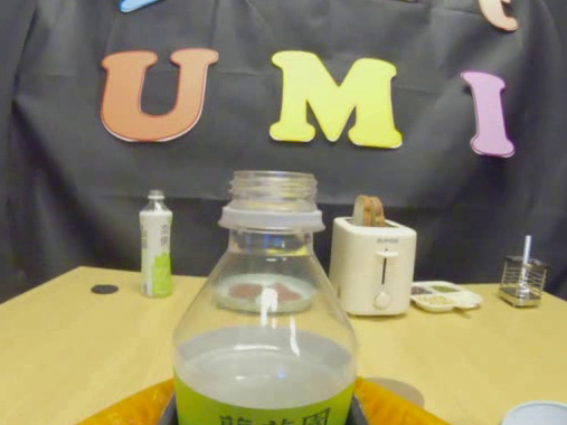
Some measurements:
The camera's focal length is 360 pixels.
Of the spot at (77,181) and the wooden table at (10,365), which sits deeper in the scene? Return JSON.

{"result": "spot at (77,181)"}

Depth estimate for the spot at (114,95), please. I need it in inches. Return JSON.

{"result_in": 31.8}

What's the z-distance of the spot at (284,36) from the camera (inches)? Return JSON.

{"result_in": 34.5}

How much distance separates the camera from the spot at (474,124) (inches)? Return JSON.

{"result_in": 35.7}

Let me check the distance from the wooden table at (10,365) to the spot at (149,216). I need it in inches. Return JSON.

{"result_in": 14.7}

I'm wondering how far the spot at (417,0) is from the spot at (284,36). I need it in inches. Return JSON.

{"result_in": 19.7}

quick check: the spot at (149,216) or the spot at (417,0) closer to cam? Return JSON.

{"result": "spot at (149,216)"}

